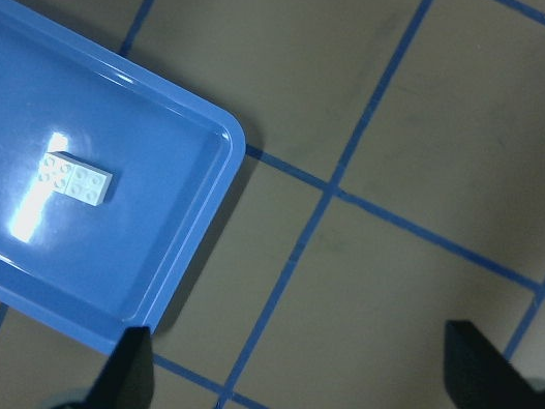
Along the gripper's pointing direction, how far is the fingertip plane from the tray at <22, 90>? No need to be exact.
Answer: 13 in
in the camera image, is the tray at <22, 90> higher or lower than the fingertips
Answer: higher
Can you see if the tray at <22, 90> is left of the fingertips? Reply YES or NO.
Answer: YES
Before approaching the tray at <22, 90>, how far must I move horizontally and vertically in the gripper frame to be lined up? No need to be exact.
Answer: 10 in left, 4 in up
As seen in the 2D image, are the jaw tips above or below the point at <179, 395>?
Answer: above
